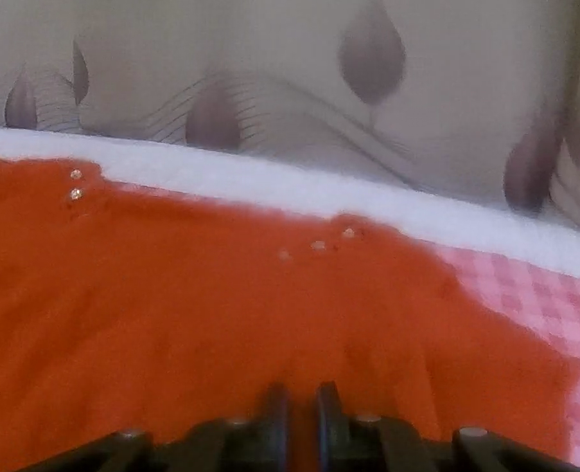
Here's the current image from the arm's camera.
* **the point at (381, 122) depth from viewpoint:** 38.5 cm
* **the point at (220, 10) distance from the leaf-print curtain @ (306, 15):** 7.5 cm
